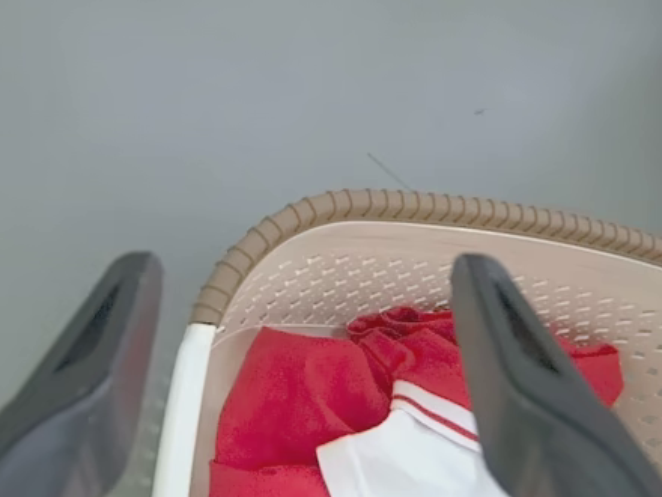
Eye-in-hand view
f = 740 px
- the surface at (95, 119) distance from the surface at (616, 443): 33.8 centimeters
- more remote of the surface at (65, 154) and the surface at (616, 443): the surface at (65, 154)
- deeper object, the surface at (419, 157) vs the surface at (409, 214): the surface at (419, 157)
